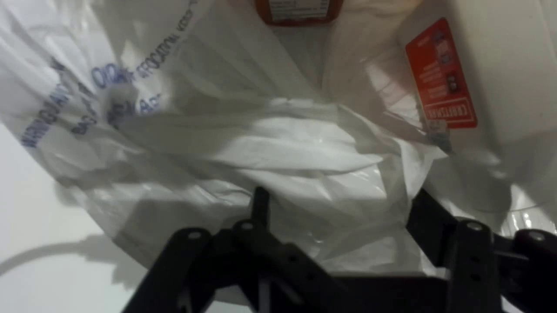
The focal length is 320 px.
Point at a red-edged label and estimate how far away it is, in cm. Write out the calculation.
Position in the image: (432, 53)
Opposite edges: (425, 31), (454, 128)
Size in pixels = sqrt((454 - 425)^2 + (128 - 31)^2) = 101 px
Real size ≈ 4.3 cm
Distance = focal length * real size / size in pixels = 320 * 4.3 / 101 = 13.6 cm
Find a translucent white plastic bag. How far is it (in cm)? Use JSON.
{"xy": [165, 109], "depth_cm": 16.1}
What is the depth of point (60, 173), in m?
0.162
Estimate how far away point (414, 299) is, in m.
0.086
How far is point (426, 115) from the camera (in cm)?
15.9
